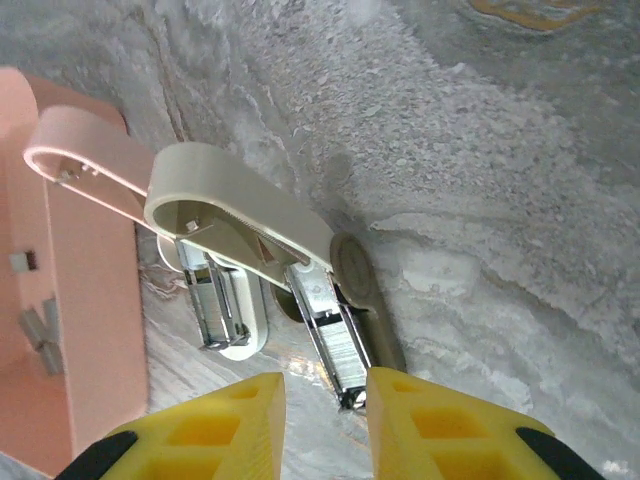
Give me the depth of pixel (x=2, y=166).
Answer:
approximately 24.1 centimeters
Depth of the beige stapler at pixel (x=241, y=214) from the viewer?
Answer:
approximately 9.0 centimeters
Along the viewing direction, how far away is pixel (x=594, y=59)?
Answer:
approximately 10.4 centimeters
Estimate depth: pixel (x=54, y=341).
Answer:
approximately 23.7 centimeters
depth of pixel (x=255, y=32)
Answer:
approximately 15.1 centimeters
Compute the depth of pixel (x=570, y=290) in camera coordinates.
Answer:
approximately 11.3 centimeters
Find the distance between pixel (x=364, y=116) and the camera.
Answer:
approximately 13.5 centimeters
